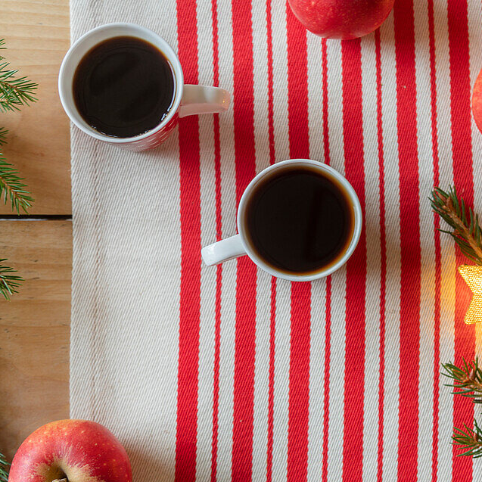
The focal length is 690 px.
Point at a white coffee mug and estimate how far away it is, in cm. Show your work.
Location: (181, 91)
Opposite edges: (61, 63), (225, 110)
Size in pixels = √((225 - 61)² + (110 - 63)²) = 171 px
Physical size ≈ 10.3 cm
Depth = focal length · physical size / size in pixels = 690 · 10.3 / 171 = 41.6 cm
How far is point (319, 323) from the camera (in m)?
0.46
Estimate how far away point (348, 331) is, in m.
0.46
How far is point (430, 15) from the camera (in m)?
0.46
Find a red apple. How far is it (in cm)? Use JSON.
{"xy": [69, 480], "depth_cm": 41.7}
